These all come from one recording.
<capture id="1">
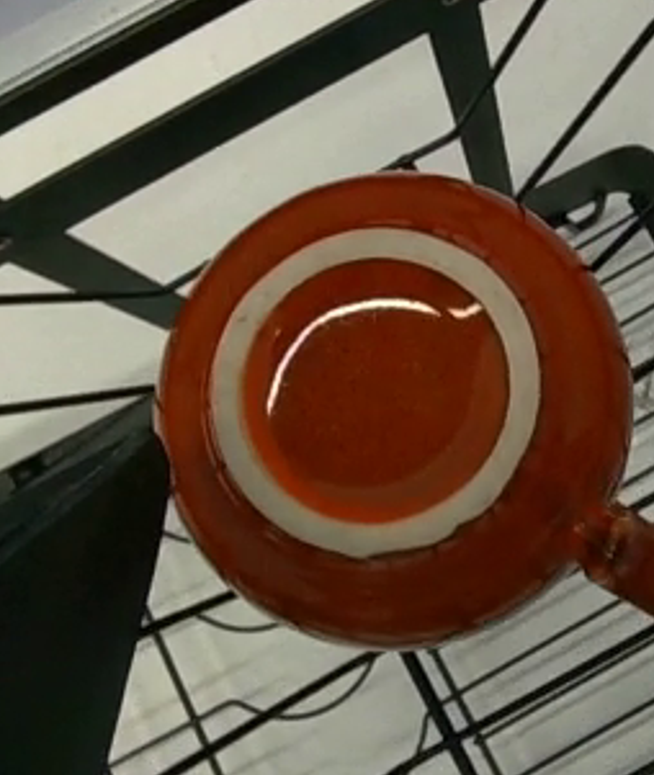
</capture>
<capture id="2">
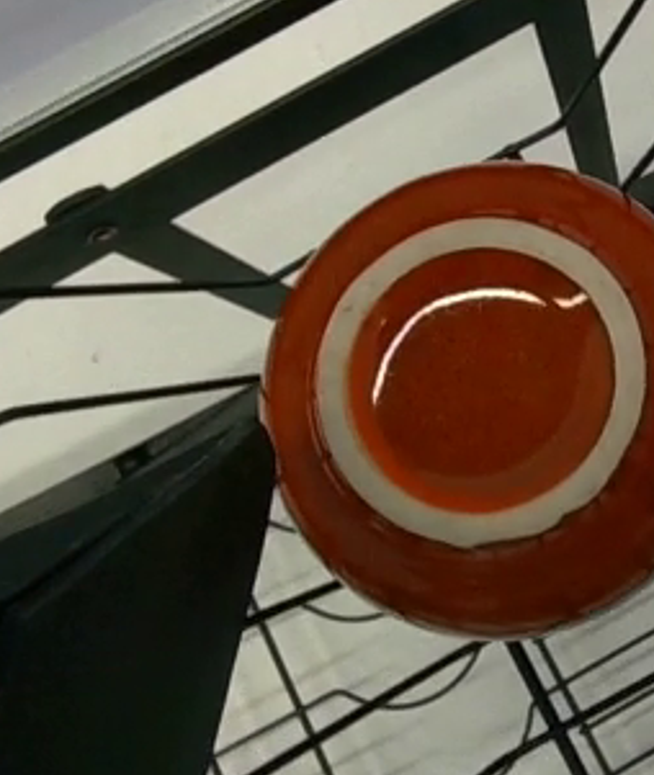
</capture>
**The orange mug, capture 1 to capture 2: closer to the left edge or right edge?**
Right edge

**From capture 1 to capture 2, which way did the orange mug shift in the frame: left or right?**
Right

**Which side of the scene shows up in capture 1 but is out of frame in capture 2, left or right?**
Right

